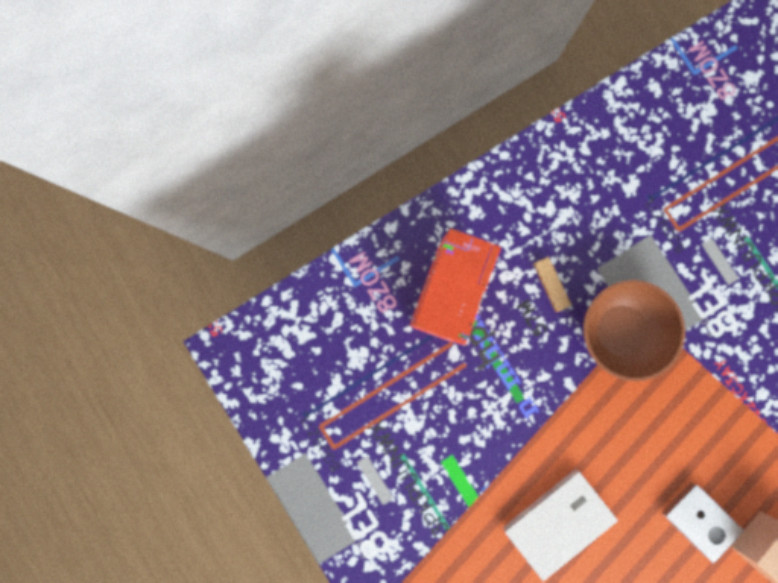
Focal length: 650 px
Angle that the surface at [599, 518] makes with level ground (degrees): 0
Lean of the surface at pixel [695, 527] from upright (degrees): 90
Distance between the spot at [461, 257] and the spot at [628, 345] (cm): 21.9
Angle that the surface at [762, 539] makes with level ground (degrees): 90
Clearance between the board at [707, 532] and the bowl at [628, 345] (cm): 11.3
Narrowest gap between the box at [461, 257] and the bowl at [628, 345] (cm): 10.4
